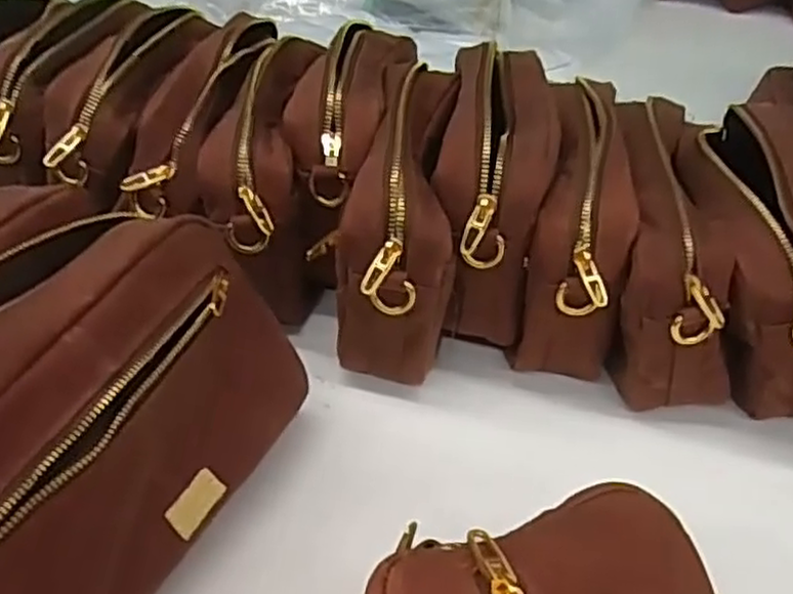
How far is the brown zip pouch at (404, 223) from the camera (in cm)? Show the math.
Endpoints: (400, 65), (400, 383)
Real span ~ 18.6 cm
Apparent span = 383 - 65 = 318 px
Focal length ~ 750 px
Distance from the camera = focal length * real span / apparent span = 750 * 18.6 / 318 = 43.9 cm
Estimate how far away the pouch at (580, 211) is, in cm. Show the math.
Endpoints: (608, 83), (557, 373)
Real span ~ 17.2 cm
Apparent span = sqrt((608 - 557)**2 + (373 - 83)**2) = 294 px
Distance from the camera = focal length * real span / apparent span = 750 * 17.2 / 294 = 43.9 cm
